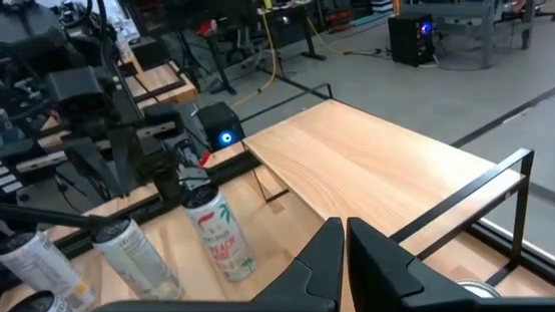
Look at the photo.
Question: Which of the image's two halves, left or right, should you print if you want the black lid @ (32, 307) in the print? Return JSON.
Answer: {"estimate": "left"}

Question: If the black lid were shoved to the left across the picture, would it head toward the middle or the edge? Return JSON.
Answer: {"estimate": "the edge"}

